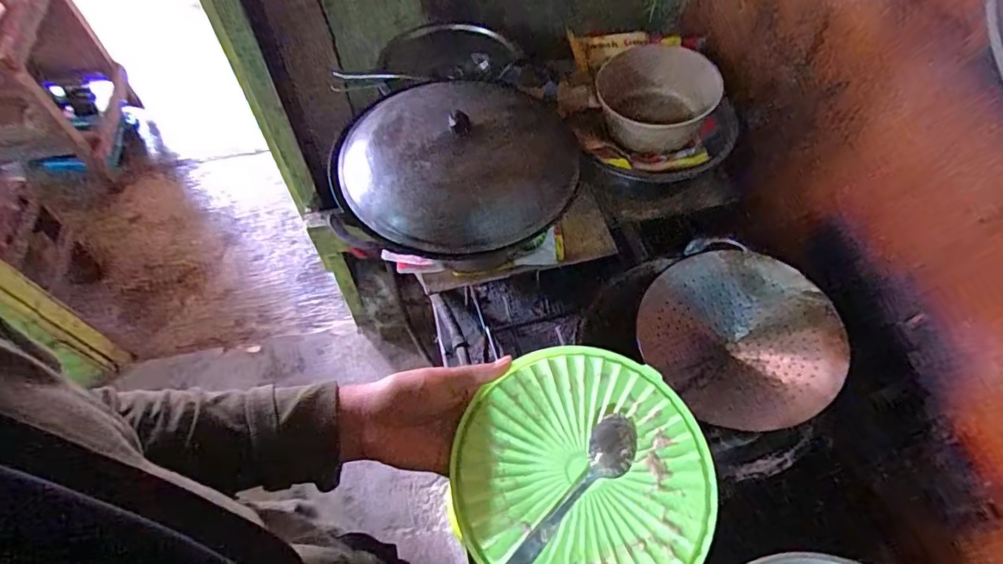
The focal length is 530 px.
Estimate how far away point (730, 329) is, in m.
0.683
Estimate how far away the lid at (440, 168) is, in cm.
67.9
